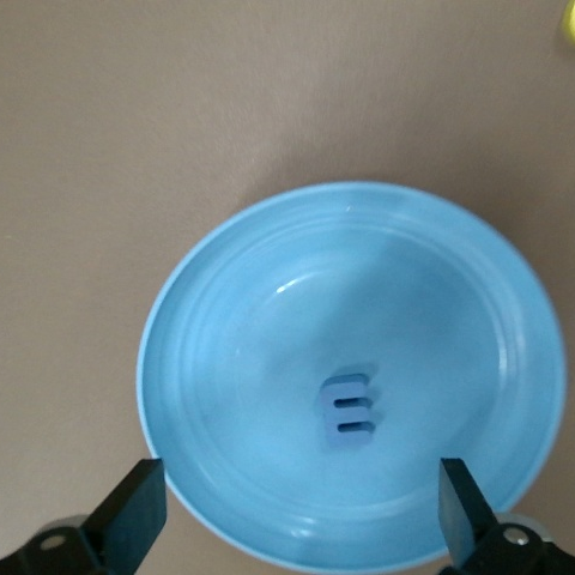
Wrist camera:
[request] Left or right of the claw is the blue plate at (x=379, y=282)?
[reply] Right.
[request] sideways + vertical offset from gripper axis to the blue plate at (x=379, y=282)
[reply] 3.2 centimeters to the right, 6.2 centimeters up.
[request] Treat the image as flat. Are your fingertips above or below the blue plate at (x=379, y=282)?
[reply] Below.
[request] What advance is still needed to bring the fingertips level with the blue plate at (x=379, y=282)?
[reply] Approx. 6.1 centimeters.
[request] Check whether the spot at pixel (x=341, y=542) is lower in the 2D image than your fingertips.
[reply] Yes.
